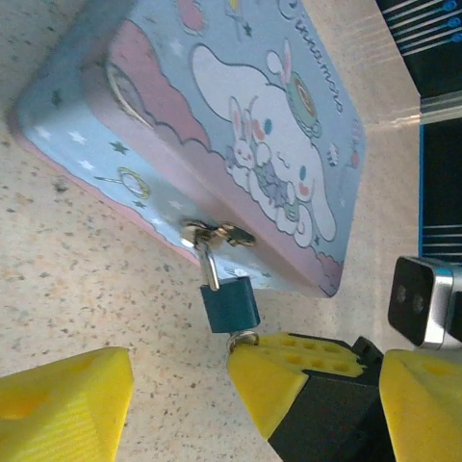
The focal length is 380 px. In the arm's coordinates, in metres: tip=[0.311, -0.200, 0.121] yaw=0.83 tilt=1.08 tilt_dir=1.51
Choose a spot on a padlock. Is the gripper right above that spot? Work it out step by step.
Padlock: pixel (229, 303)
Spot straight below the gripper: (41, 328)
Offset right in the image ≈ 0.060 m
Offset up in the image ≈ 0.010 m
Image right, in the arm's axes = (cos(yaw), sin(yaw)) = (cos(0.83), sin(0.83)) = (0.675, 0.738)
Image up, in the arm's axes = (-sin(yaw), cos(yaw)) = (-0.738, 0.675)
Move = offset right * image right + offset up * image up = 0.060 * (0.675, 0.738) + 0.010 * (-0.738, 0.675) = (0.033, 0.051) m
Target = tip + move = (0.311, -0.200) + (0.033, 0.051) = (0.344, -0.149) m
Length of the move = sqrt(0.033^2 + 0.051^2) = 0.061 m
Lined up (within 0.02 m)? 0.061 >= 0.02, so no
